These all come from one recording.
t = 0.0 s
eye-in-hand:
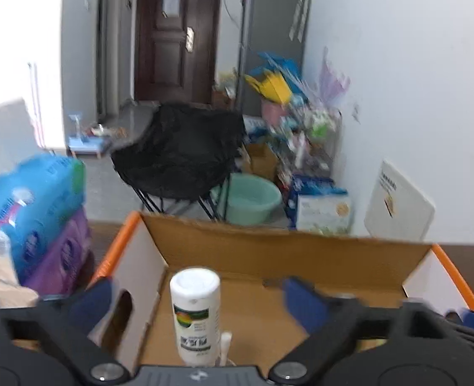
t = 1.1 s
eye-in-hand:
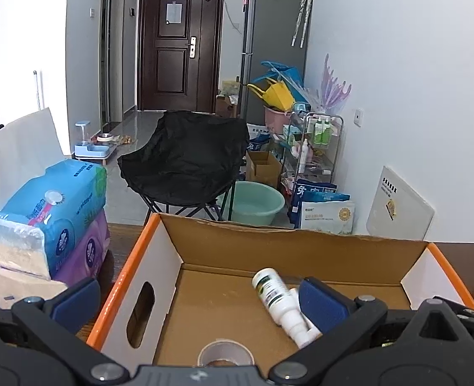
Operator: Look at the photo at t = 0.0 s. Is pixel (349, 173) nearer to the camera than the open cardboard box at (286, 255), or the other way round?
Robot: the open cardboard box at (286, 255)
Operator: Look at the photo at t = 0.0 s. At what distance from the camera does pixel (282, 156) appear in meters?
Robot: approx. 2.09 meters
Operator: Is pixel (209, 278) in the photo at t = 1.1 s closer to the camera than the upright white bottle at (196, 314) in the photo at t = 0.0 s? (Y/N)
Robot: N
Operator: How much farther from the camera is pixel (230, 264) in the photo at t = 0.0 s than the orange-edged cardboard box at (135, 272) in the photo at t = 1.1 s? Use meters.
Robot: 0.07 meters
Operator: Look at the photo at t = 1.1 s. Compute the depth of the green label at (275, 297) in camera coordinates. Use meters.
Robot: approx. 0.29 meters
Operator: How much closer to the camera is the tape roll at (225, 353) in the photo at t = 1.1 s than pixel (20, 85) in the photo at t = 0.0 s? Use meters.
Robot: 1.77 meters
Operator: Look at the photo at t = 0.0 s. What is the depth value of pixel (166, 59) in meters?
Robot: approx. 4.06 meters
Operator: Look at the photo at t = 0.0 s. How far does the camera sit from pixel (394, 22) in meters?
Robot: approx. 1.15 meters
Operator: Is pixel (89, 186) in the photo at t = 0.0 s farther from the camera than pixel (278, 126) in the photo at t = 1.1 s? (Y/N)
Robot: N
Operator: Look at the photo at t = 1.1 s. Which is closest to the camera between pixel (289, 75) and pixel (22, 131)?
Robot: pixel (22, 131)
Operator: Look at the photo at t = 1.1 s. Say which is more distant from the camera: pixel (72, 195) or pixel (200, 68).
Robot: pixel (200, 68)
